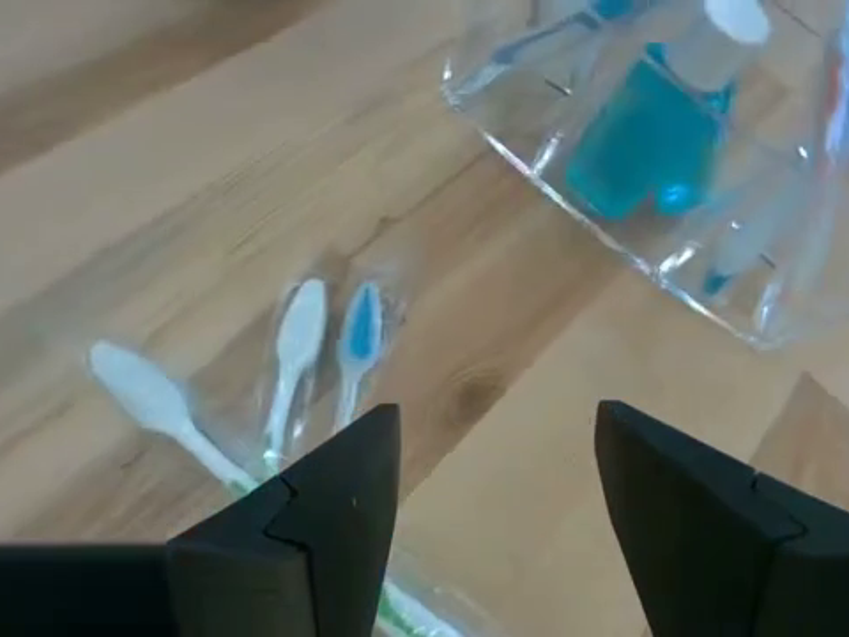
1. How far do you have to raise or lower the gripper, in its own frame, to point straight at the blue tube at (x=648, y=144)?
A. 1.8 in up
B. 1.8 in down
A
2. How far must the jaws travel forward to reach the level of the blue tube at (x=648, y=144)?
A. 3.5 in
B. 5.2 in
B
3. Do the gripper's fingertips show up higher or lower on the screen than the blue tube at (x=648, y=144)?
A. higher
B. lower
B
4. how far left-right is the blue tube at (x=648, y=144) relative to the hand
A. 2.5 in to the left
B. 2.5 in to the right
B
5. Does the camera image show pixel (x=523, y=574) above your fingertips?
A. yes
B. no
B
